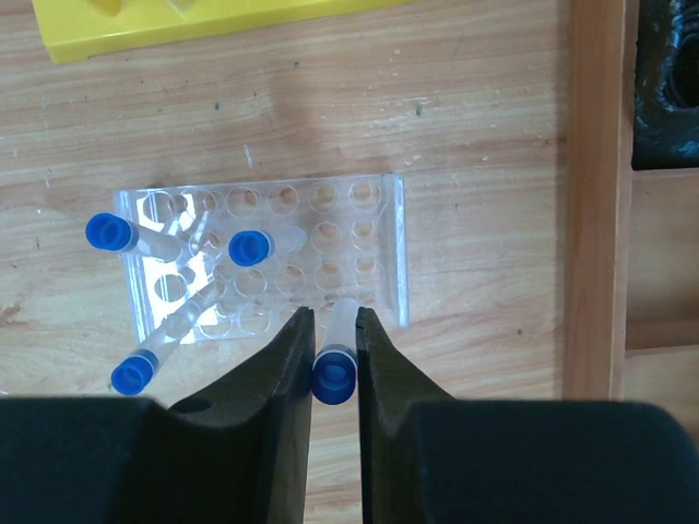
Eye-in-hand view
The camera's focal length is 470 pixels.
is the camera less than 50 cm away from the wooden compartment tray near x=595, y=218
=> Yes.
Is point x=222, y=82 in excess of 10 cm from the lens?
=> Yes.
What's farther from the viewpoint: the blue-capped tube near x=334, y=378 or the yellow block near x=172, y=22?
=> The yellow block.
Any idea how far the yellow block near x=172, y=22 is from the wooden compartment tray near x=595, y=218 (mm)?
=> ~222 mm.
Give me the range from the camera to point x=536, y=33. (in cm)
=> ~23.7 cm.
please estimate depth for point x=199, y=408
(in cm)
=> ~7.3 cm.
